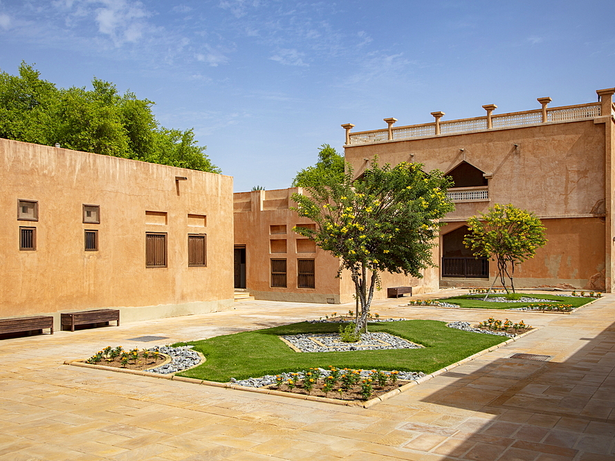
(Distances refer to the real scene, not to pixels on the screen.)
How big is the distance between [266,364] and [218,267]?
12.1 m

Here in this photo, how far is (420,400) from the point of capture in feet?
27.2

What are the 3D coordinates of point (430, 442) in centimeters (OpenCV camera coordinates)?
(138, 237, 639)

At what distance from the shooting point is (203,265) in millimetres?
21870

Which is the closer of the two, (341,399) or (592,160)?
(341,399)

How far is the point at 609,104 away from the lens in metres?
30.1

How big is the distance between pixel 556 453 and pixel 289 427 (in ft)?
10.0

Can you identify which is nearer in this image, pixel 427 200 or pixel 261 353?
pixel 261 353

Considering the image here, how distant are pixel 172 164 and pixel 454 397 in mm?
35757

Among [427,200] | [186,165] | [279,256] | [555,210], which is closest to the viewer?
[427,200]

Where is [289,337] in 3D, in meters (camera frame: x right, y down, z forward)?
(-0.46, 2.74, 14.71)

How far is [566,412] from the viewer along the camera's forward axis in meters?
7.52

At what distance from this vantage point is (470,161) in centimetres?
3471

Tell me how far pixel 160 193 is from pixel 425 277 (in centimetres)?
1679

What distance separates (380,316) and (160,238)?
8.09 m

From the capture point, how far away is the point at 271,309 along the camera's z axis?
23.1 metres

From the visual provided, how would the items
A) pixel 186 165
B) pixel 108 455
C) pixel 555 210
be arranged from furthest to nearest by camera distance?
1. pixel 186 165
2. pixel 555 210
3. pixel 108 455

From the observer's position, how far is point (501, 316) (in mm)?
19698

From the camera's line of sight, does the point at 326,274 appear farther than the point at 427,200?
Yes

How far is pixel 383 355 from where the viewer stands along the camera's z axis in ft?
38.4

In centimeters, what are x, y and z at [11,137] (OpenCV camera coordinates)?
(-1769, -554, 3463)

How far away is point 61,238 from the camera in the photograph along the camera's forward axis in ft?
55.4

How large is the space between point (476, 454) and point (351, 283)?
780 inches
